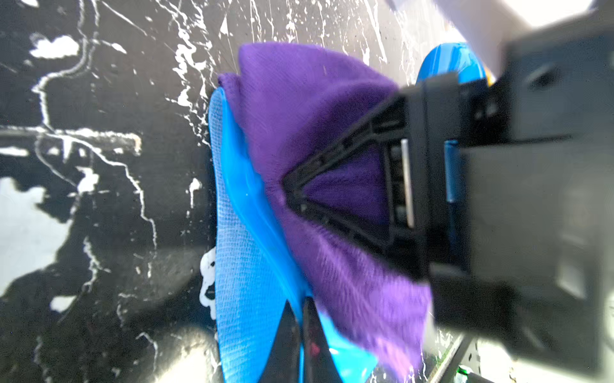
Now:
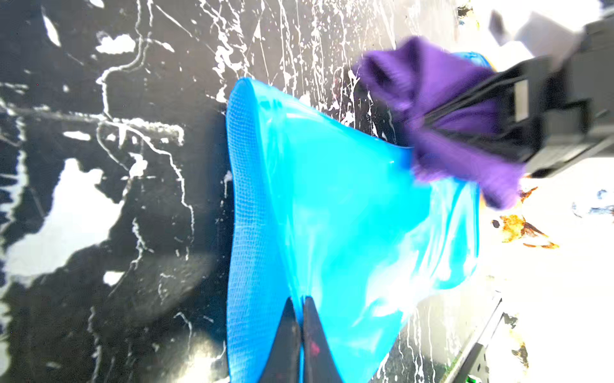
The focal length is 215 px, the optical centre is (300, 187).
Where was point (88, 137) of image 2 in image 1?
[25, 152]
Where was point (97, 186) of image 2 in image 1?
[38, 205]
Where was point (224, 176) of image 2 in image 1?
[189, 184]
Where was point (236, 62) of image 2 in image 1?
[200, 61]
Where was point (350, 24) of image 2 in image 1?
[330, 15]
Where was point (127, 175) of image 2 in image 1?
[74, 191]
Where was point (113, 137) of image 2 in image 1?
[56, 150]
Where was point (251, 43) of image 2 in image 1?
[217, 39]
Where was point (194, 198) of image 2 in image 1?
[156, 210]
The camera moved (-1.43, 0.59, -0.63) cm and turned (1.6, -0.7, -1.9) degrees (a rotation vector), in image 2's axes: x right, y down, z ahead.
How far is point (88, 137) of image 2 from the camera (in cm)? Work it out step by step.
Same point in image 1: (25, 152)
Lens distortion: small
Without the rotation = (25, 152) rotated by (-1.6, 0.7, 1.9) degrees = (34, 150)
Disparity in x = 34 − 88 = -54 px
Pixels from centre = 34 − 300 = -266 px
Depth = (focal length × move right − pixels from centre × move ahead) / disparity = (215 × (-1.43) − (-266) × (-0.63)) / (-54) = (-307.45 − 167.58) / (-54) = -475.03 / (-54) = 8.8 cm
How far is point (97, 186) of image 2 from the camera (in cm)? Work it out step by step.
Same point in image 1: (38, 205)
Lens distortion: small
Without the rotation = (38, 205) rotated by (-1.6, 0.7, 1.9) degrees = (43, 202)
Disparity in x = 43 − 97 = -54 px
Pixels from centre = 43 − 300 = -257 px
Depth = (focal length × move right − pixels from centre × move ahead) / disparity = (215 × (-1.43) − (-257) × (-0.63)) / (-54) = (-307.45 − 161.91) / (-54) = -469.36 / (-54) = 8.7 cm
